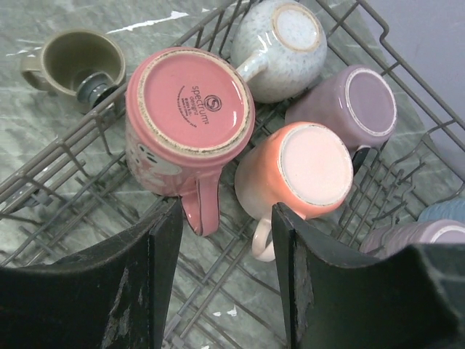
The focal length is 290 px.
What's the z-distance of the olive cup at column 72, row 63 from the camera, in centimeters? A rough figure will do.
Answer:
26
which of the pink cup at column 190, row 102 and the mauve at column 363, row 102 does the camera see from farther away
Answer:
mauve
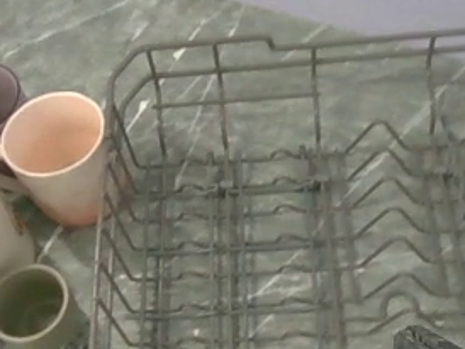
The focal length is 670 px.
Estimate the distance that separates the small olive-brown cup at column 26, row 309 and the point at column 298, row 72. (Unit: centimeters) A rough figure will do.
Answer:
35
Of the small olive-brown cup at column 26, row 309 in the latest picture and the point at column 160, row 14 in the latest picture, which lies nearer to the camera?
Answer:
small olive-brown cup at column 26, row 309 in the latest picture
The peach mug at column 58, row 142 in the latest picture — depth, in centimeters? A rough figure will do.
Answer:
59
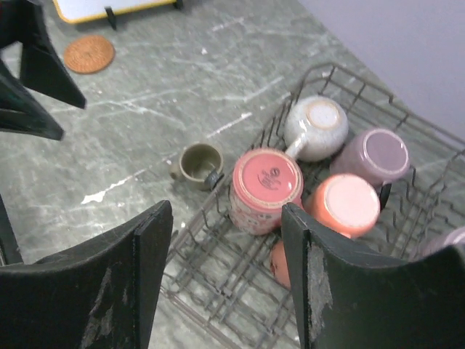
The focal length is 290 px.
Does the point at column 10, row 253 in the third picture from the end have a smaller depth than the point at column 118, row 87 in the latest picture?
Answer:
Yes.
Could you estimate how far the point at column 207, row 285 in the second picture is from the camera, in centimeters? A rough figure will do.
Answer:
55
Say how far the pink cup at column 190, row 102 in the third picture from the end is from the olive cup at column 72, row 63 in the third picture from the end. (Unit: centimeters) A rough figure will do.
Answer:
15
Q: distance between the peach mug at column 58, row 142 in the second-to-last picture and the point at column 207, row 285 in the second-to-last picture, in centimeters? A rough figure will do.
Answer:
18
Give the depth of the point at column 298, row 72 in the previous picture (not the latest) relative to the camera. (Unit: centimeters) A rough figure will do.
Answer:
68
